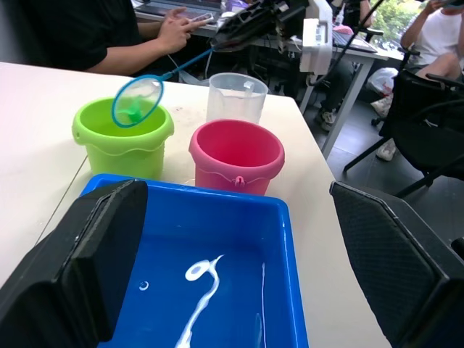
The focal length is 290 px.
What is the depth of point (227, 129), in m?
0.356
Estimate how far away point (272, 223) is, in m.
0.270
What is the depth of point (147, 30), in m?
0.958
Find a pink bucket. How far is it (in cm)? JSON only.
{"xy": [257, 159], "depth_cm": 36.2}
